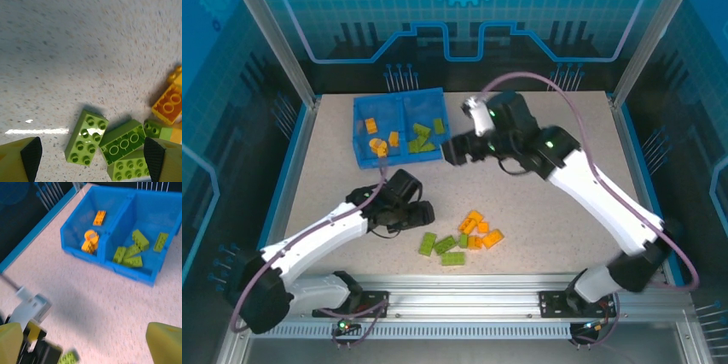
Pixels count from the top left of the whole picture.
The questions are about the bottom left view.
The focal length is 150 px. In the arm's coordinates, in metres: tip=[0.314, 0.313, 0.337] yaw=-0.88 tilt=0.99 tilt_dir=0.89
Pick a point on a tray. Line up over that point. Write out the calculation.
Tray: pixel (126, 271)
Where the gripper would land: (123, 348)
Error right in the image ≈ 0.038 m
Error up in the image ≈ 0.181 m
Image right, in the arm's axes = (cos(yaw), sin(yaw)) = (cos(-0.88), sin(-0.88)) = (0.637, -0.771)
Image up, in the arm's axes = (-sin(yaw), cos(yaw)) = (0.771, 0.637)
Move = error right * image right + error up * image up = 0.038 * (0.637, -0.771) + 0.181 * (0.771, 0.637) = (0.164, 0.086) m
New position = tip + move = (0.314, 0.313) + (0.164, 0.086) = (0.478, 0.399) m
Length of the move = sqrt(0.164^2 + 0.086^2) = 0.185 m
Already lined up (within 0.02 m)? 0.185 >= 0.02, so no
